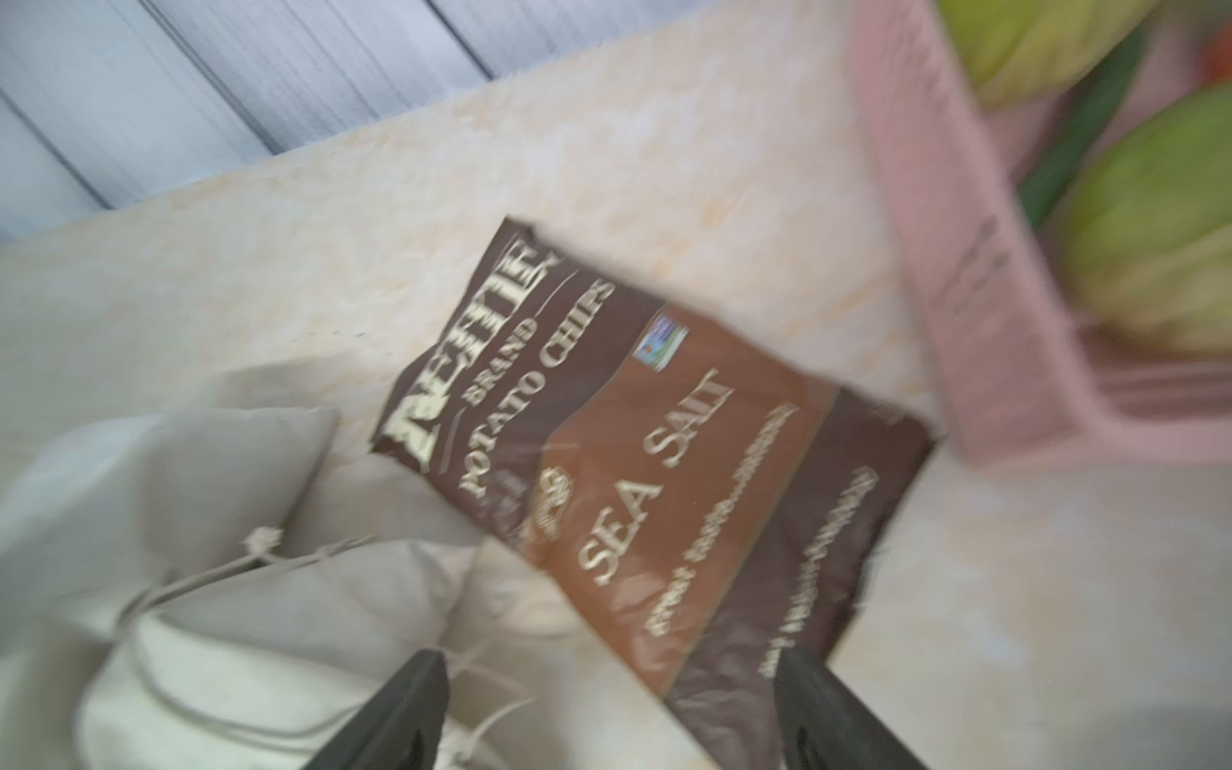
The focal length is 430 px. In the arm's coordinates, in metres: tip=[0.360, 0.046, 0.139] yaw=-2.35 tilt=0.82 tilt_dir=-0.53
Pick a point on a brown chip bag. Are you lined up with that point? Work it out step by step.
Brown chip bag: at (682, 474)
Where the gripper would land if it went straight down: (668, 617)
Error right in the picture ~ 0.009 m
Error up in the picture ~ 0.054 m
Picture right, in the arm's axes = (cos(yaw), sin(yaw)) = (cos(-2.35), sin(-2.35)) = (-0.703, -0.711)
Picture up, in the arm's axes = (-sin(yaw), cos(yaw)) = (0.711, -0.703)
Move = error right * picture right + error up * picture up = 0.009 * (-0.703, -0.711) + 0.054 * (0.711, -0.703) = (0.032, -0.044) m
Goal = tip + move = (0.360, 0.046) + (0.032, -0.044) = (0.392, 0.002) m
Length of the move = sqrt(0.032**2 + (-0.044)**2) = 0.054 m
Lined up (within 0.02 m)? 0.054 >= 0.02, so no
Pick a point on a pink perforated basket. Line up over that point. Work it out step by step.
Pink perforated basket: at (1054, 396)
Where the gripper would land if it went straight down: (668, 617)
Error right in the picture ~ 0.130 m
Error up in the picture ~ 0.066 m
Picture right, in the arm's axes = (cos(yaw), sin(yaw)) = (cos(-2.35), sin(-2.35)) = (-0.703, -0.711)
Picture up, in the arm's axes = (-sin(yaw), cos(yaw)) = (0.711, -0.703)
Move = error right * picture right + error up * picture up = 0.130 * (-0.703, -0.711) + 0.066 * (0.711, -0.703) = (-0.044, -0.139) m
Goal = tip + move = (0.360, 0.046) + (-0.044, -0.139) = (0.316, -0.093) m
Length of the move = sqrt((-0.044)**2 + (-0.139)**2) = 0.146 m
Lined up before moving (within 0.02 m)? 0.146 >= 0.02, so no
